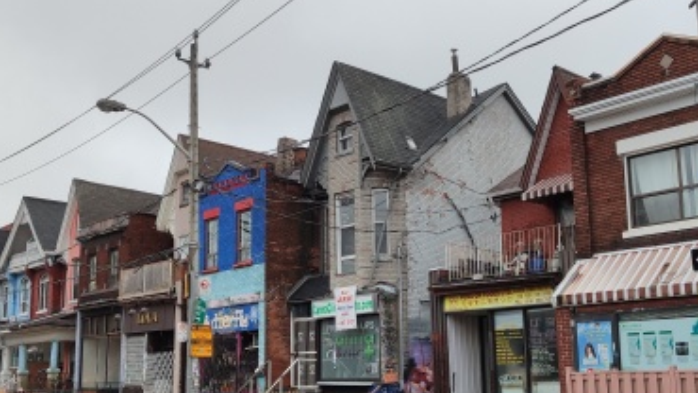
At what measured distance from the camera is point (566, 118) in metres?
20.6

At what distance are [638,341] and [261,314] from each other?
46.9 feet

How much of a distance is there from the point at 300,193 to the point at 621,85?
45.7 ft

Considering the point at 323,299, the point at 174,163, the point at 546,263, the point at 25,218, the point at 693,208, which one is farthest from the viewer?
the point at 25,218

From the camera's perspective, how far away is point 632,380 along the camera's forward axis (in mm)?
14001

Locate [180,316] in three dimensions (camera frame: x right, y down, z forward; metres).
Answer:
(-4.25, 3.01, 21.02)

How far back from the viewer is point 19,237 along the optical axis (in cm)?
4505

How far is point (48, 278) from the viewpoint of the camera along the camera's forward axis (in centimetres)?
4184

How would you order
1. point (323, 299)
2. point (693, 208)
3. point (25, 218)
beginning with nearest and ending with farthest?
point (693, 208) < point (323, 299) < point (25, 218)

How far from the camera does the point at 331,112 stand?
27561 millimetres

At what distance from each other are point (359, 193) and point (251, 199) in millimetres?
4604

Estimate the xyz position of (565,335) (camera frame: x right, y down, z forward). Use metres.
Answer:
(4.35, 2.80, 17.02)

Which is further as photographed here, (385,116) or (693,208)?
(385,116)

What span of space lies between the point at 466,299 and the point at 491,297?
30.2 inches

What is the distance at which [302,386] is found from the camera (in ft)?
87.2

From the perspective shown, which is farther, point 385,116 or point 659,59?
point 385,116

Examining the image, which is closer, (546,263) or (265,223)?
(546,263)

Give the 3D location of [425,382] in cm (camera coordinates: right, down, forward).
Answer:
(213, 520, 2351)

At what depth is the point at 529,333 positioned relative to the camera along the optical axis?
19.8 m

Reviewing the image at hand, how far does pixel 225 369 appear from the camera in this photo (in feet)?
94.9

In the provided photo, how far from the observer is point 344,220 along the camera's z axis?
1047 inches

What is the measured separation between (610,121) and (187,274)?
10.4m

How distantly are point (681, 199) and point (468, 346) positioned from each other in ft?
24.6
